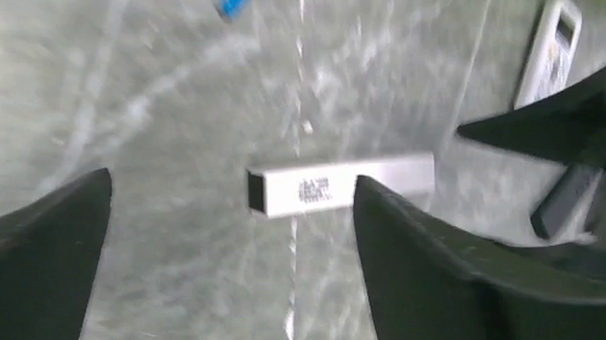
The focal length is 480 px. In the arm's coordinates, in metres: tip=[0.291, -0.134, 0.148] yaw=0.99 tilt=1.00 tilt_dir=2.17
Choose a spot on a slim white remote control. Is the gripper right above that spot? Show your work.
Slim white remote control: at (555, 45)
Going straight down, the gripper lands at: (116, 160)
Offset right in the image: about 0.405 m
Offset up in the image: about 0.103 m
Image right, in the arm's axes = (cos(yaw), sin(yaw)) = (cos(0.99), sin(0.99)) = (0.549, 0.836)
Image up, in the arm's axes = (-sin(yaw), cos(yaw)) = (-0.836, 0.549)
Move = offset right * image right + offset up * image up = 0.405 * (0.549, 0.836) + 0.103 * (-0.836, 0.549) = (0.136, 0.395) m
Target = tip + move = (0.291, -0.134) + (0.136, 0.395) = (0.427, 0.261) m
Length of the move = sqrt(0.136^2 + 0.395^2) = 0.418 m
Lined up (within 0.02 m)? 0.418 >= 0.02, so no
